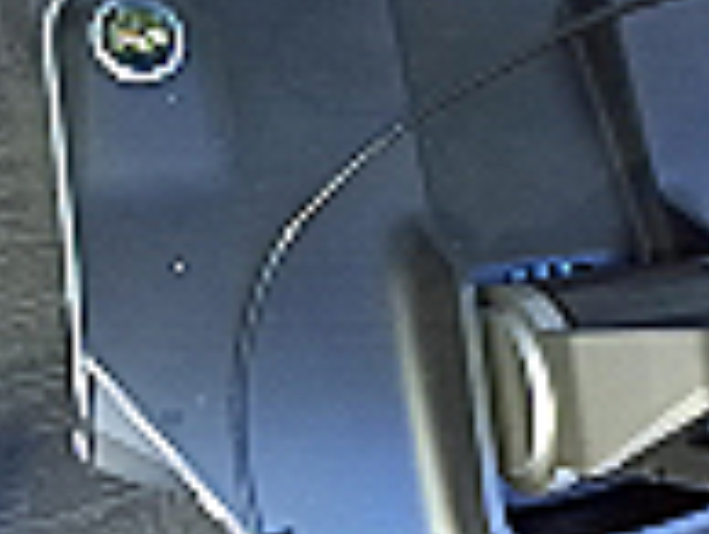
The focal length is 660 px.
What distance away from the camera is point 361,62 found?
46.0 centimetres

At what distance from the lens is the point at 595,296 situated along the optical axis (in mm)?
373

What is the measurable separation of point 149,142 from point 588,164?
33.3 cm

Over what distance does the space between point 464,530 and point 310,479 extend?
10.0 cm

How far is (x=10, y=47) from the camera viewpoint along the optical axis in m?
0.653

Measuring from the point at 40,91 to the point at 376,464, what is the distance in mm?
504

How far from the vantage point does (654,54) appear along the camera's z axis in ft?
1.726

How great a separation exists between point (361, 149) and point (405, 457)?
0.204 m

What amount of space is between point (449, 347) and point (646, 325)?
130 millimetres

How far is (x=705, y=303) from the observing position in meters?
0.380

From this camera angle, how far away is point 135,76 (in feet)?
1.352

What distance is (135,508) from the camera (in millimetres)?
647

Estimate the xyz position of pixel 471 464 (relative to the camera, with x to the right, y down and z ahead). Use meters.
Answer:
(0.071, 0.121, 0.393)

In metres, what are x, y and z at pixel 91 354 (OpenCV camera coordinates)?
(-0.150, 0.051, 0.380)

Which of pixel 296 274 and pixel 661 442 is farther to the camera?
pixel 296 274

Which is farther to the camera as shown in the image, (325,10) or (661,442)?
(325,10)

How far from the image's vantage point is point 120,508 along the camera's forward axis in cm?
64.3

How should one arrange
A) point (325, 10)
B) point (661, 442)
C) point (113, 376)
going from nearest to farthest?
point (661, 442), point (113, 376), point (325, 10)

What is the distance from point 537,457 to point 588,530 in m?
0.106

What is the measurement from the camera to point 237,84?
0.433 meters

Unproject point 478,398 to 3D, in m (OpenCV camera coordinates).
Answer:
(0.074, 0.079, 0.386)

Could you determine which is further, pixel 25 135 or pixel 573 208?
pixel 25 135

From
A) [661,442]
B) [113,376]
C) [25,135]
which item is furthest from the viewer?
[25,135]
